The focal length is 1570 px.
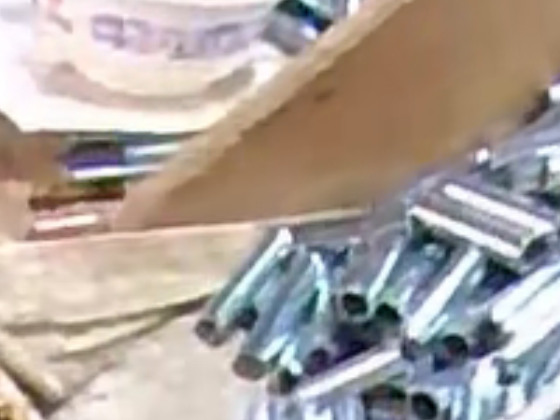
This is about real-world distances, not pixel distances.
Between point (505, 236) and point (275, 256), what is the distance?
2.99 inches

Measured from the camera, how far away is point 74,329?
0.50m

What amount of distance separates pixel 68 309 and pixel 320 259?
86 millimetres

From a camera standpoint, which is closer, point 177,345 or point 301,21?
point 177,345

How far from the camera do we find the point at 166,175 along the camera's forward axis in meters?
0.55

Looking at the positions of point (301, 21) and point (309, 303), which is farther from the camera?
point (301, 21)

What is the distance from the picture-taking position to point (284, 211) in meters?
0.55

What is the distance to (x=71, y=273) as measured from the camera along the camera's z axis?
1.669 ft

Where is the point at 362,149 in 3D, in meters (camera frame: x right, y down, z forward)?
(0.029, -0.021, 0.559)

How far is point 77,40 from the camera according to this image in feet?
1.91

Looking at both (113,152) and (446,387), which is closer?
(446,387)

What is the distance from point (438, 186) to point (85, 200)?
0.12m

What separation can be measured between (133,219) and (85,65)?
0.285 ft

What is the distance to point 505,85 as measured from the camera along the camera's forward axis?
0.58 meters

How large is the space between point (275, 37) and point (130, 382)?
19.2cm

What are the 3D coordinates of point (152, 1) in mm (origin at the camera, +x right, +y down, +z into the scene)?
(-45, -74, 560)

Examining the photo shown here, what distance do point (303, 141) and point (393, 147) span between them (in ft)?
0.13

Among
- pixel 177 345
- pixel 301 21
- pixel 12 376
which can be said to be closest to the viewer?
pixel 12 376

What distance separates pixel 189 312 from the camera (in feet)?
1.73

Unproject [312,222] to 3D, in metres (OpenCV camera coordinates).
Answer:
(0.011, 0.004, 0.535)

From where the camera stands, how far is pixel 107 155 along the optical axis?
57.0cm

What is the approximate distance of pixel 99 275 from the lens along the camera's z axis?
0.51 meters

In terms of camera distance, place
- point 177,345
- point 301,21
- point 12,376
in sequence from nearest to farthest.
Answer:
point 12,376 → point 177,345 → point 301,21
